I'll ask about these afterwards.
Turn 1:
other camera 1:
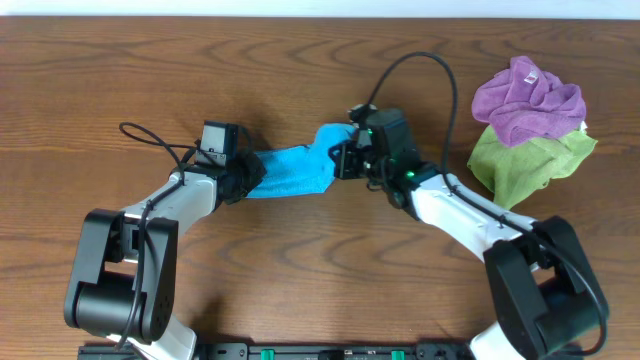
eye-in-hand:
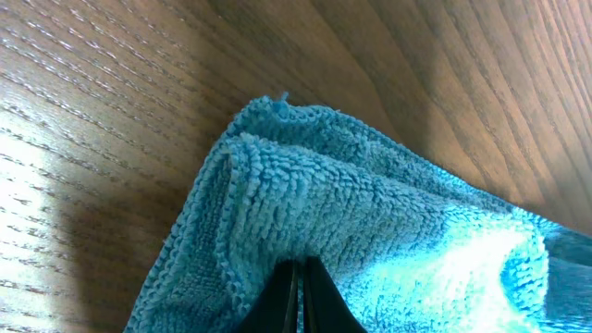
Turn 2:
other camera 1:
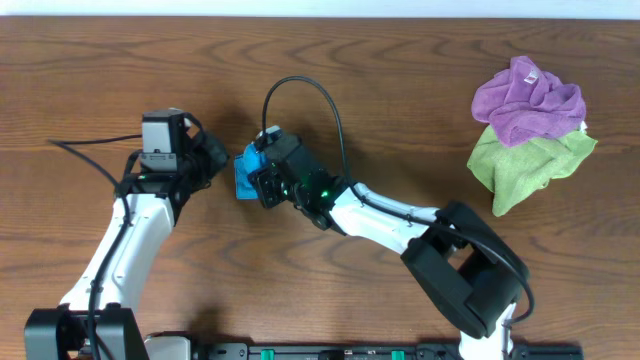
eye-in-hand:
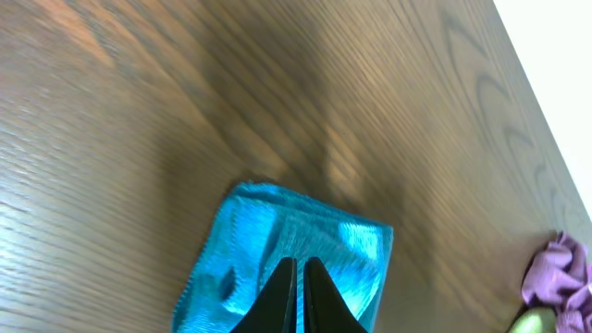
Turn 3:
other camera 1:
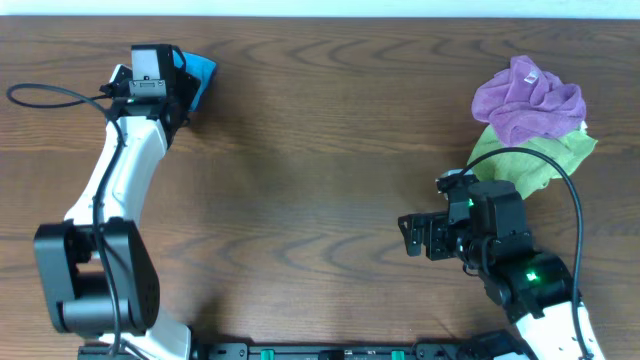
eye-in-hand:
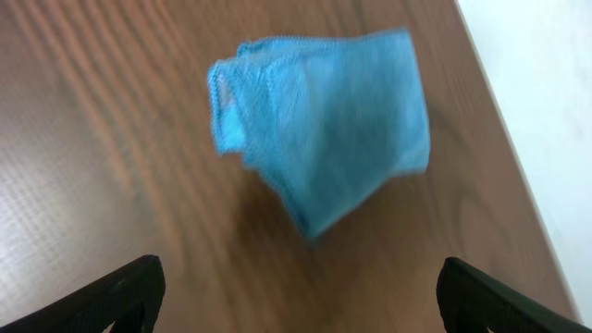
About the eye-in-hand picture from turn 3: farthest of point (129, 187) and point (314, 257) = point (314, 257)
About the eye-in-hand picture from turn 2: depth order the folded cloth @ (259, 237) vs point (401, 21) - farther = point (401, 21)
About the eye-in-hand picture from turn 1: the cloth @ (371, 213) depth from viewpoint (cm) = 9
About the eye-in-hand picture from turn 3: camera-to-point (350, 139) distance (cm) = 20
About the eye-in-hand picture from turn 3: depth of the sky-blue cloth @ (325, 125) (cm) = 19
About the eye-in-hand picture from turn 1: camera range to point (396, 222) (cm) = 10
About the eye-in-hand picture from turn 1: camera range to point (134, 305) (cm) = 8
